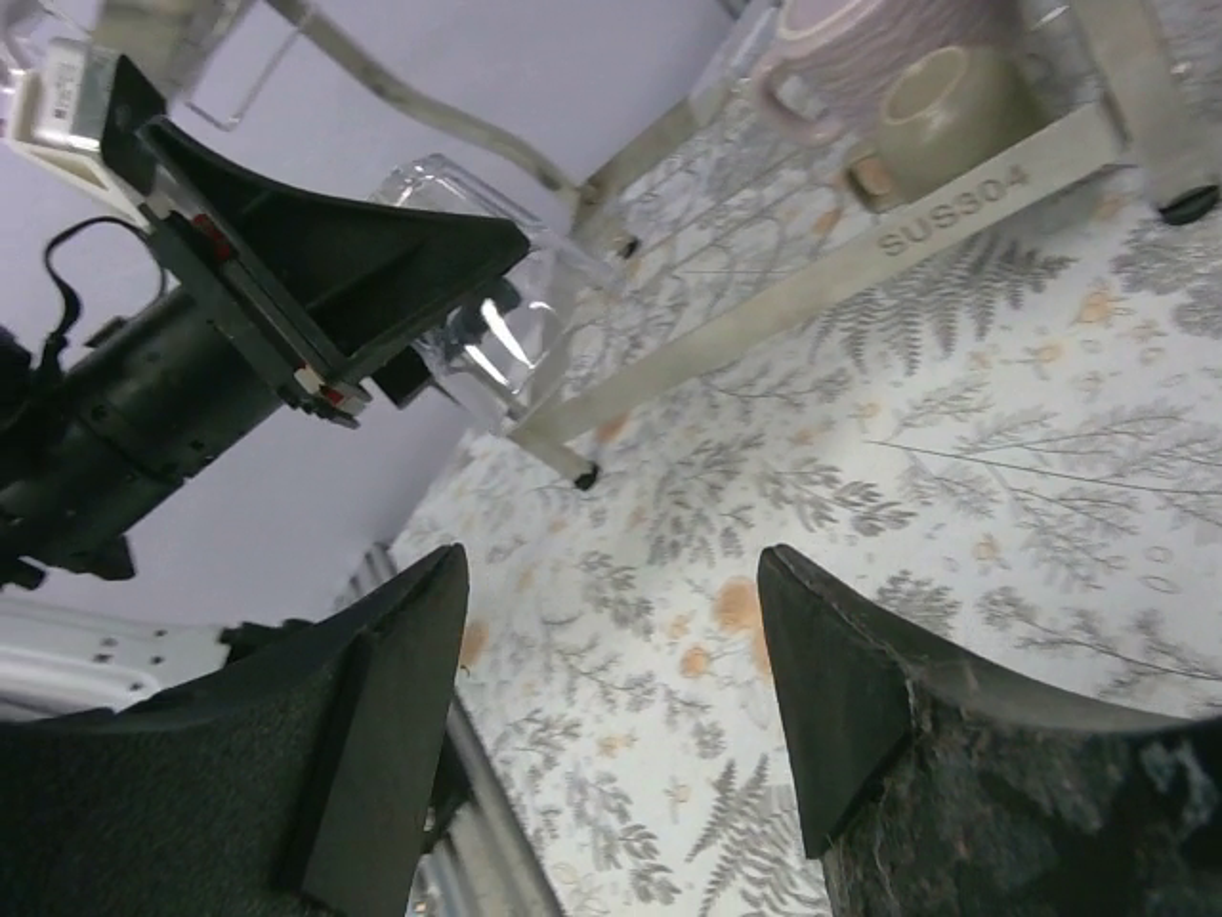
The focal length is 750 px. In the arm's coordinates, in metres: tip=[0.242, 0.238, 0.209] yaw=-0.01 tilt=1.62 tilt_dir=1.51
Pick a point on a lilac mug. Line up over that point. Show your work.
Lilac mug: pixel (850, 46)
Spot straight below the gripper: (1037, 811)
Offset right in the picture ≈ 0.081 m, after correcting for the viewing angle (in raw pixels, the point is left of the landing spot)
Offset up in the picture ≈ 0.282 m
Picture right, in the arm's axes = (cos(yaw), sin(yaw)) = (cos(-0.01), sin(-0.01)) = (1.000, -0.010)
Picture up, in the arm's axes = (-sin(yaw), cos(yaw)) = (0.010, 1.000)
Move = offset right × picture right + offset up × picture up = 0.081 × (1.000, -0.010) + 0.282 × (0.010, 1.000) = (0.084, 0.281) m
New position = tip + move = (0.242, 0.238) + (0.084, 0.281) = (0.326, 0.519) m
Distance to move = √(0.084² + 0.281²) = 0.293 m
Already lined up (within 0.02 m)? 0.293 ≥ 0.02, so no
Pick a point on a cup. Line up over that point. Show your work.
Cup: pixel (961, 106)
Spot straight below the gripper: (1037, 811)
Offset right in the picture ≈ 0.102 m, after correcting for the viewing angle (in raw pixels, the point is left of the landing spot)
Offset up in the picture ≈ 0.224 m
Picture right, in the arm's axes = (cos(yaw), sin(yaw)) = (cos(-0.01), sin(-0.01)) = (1.000, -0.010)
Picture up, in the arm's axes = (-sin(yaw), cos(yaw)) = (0.010, 1.000)
Move = offset right × picture right + offset up × picture up = 0.102 × (1.000, -0.010) + 0.224 × (0.010, 1.000) = (0.104, 0.223) m
New position = tip + move = (0.242, 0.238) + (0.104, 0.223) = (0.346, 0.461) m
Distance to move = √(0.104² + 0.223²) = 0.246 m
Already lined up (within 0.02 m)? 0.246 ≥ 0.02, so no
